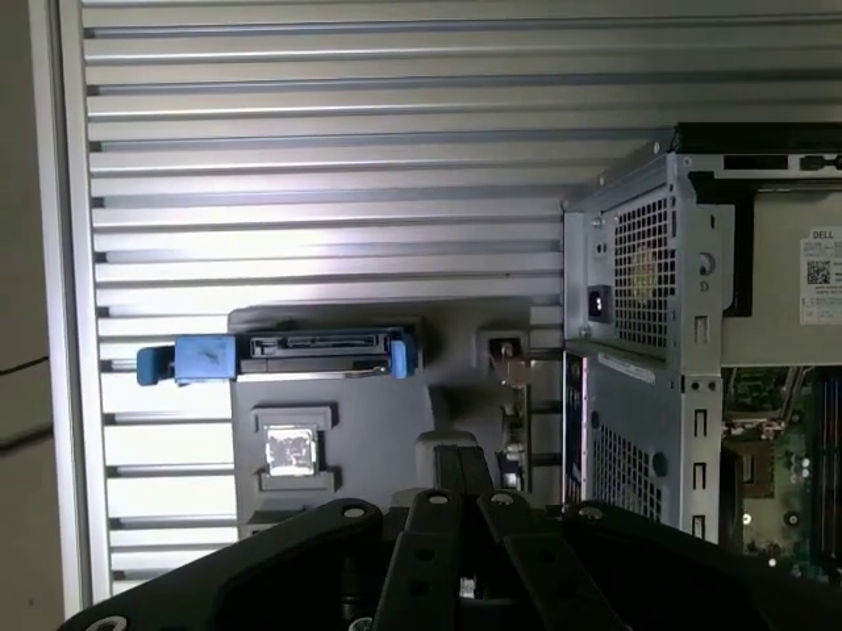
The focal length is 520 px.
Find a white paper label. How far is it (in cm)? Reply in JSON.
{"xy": [822, 246], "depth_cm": 22.3}
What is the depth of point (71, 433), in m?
0.380
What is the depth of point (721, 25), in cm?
37.0
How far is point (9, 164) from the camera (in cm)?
116.7
